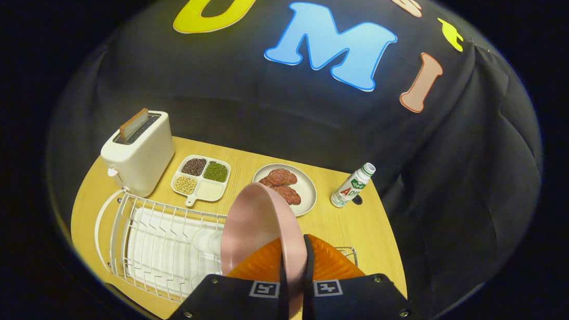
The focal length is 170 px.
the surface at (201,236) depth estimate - 31.6 centimeters
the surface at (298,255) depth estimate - 9.2 centimeters
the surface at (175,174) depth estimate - 41.7 centimeters
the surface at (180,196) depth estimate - 38.7 centimeters
